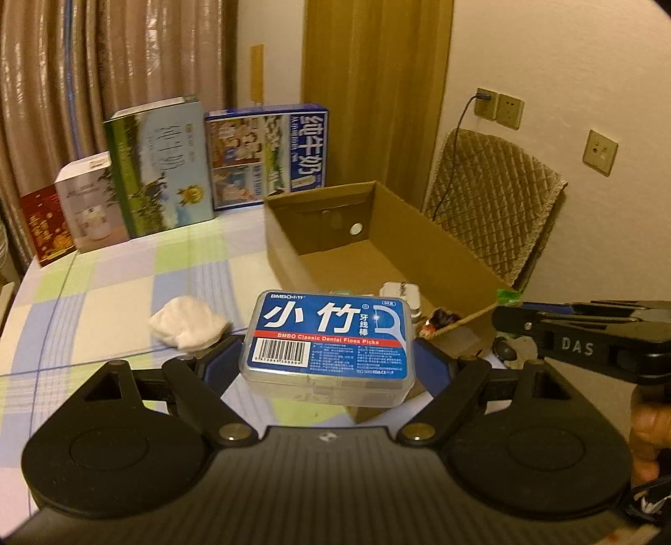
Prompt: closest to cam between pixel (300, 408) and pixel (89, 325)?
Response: Pixel (300, 408)

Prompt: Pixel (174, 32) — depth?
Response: 1002 mm

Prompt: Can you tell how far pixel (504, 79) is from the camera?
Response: 673 mm

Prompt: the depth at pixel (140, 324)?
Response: 426 mm

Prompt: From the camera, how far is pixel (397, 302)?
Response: 160 mm

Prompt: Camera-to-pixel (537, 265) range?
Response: 765 mm

